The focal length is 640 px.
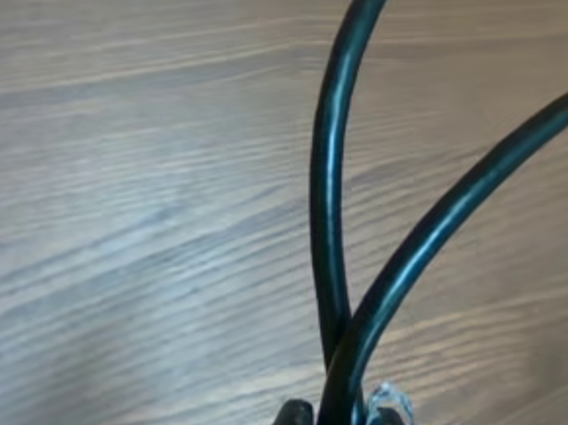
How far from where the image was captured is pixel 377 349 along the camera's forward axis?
43.9 cm

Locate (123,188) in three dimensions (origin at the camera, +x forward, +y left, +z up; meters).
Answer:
(0.425, 0.102, 0.016)

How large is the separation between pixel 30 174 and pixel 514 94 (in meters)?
0.375

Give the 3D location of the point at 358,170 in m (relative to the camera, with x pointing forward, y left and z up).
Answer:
(0.468, -0.056, 0.031)

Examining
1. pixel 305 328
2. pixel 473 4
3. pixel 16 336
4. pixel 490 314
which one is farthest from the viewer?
pixel 473 4

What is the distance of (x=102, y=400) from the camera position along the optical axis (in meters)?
0.392

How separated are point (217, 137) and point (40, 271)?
5.60 inches

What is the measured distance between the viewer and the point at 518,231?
0.490 metres

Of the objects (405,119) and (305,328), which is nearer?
(305,328)

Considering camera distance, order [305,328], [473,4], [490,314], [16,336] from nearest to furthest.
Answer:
[16,336] < [305,328] < [490,314] < [473,4]

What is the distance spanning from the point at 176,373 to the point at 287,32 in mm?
258

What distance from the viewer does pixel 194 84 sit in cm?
45.2

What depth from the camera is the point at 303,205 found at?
17.76 inches

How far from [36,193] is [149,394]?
0.468 feet

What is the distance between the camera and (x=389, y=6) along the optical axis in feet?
1.667

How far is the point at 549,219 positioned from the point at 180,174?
0.295m

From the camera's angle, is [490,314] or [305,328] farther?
[490,314]

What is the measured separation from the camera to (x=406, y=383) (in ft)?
1.441

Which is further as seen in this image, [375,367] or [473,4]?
[473,4]

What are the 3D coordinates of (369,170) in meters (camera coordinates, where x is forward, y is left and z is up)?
(0.470, -0.065, 0.031)

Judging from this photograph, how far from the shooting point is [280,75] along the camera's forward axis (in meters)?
0.471

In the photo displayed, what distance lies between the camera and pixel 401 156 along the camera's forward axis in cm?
47.9

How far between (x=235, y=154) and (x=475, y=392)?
0.243 meters
